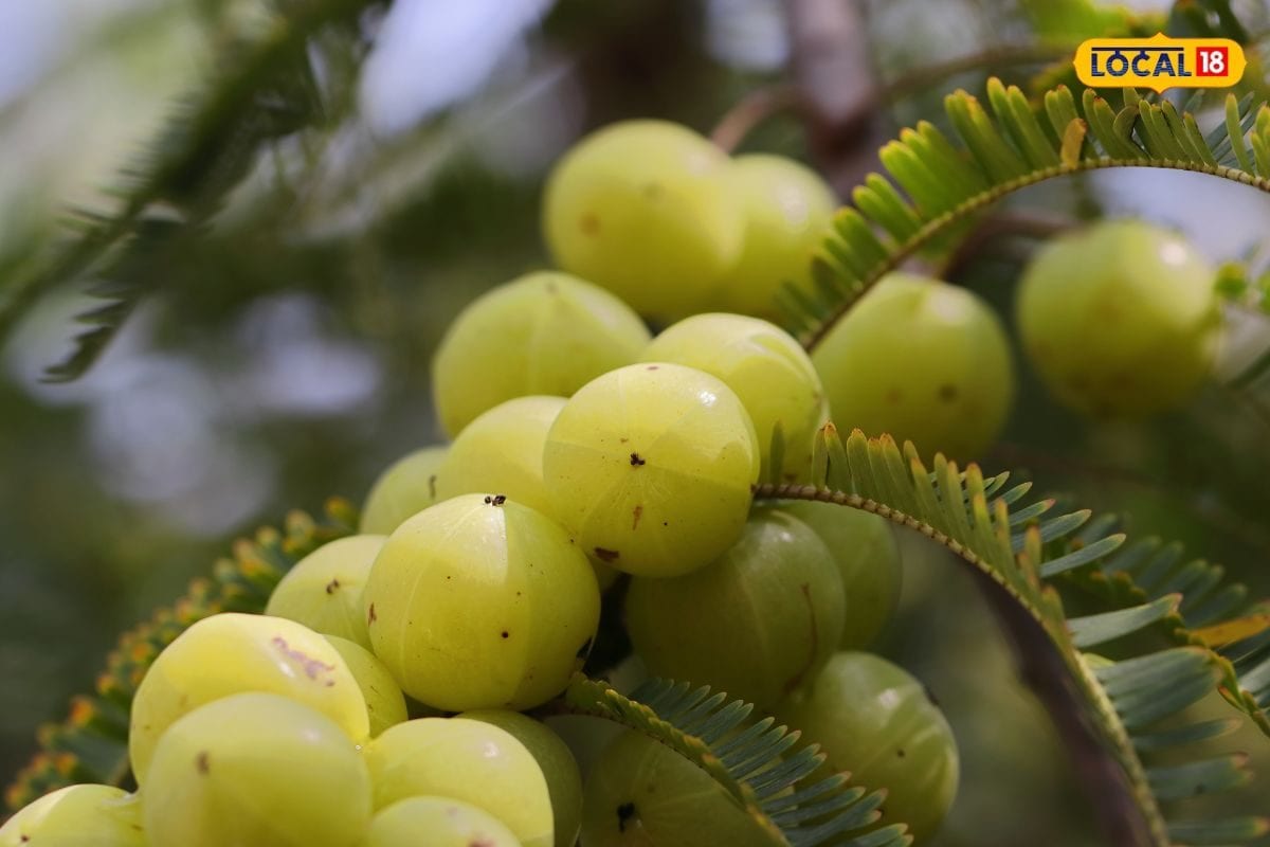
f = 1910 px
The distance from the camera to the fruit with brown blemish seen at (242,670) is 25 cm.
